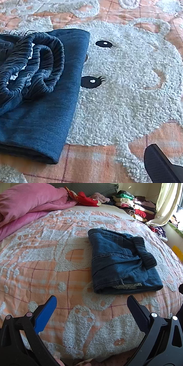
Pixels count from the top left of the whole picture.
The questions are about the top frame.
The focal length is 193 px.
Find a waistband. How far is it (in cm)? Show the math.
Pixel: (30, 71)
Edge pixels: (3, 61), (48, 93)
Span in pixels = sqrt((48 - 3)^2 + (93 - 61)^2) = 55 px
Physical span: about 6.5 cm
Depth = focal length * physical span / span in pixels = 193 * 6.5 / 55 = 22.8 cm
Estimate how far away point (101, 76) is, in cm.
25.7
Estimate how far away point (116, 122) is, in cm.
20.6
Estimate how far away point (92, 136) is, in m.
0.20
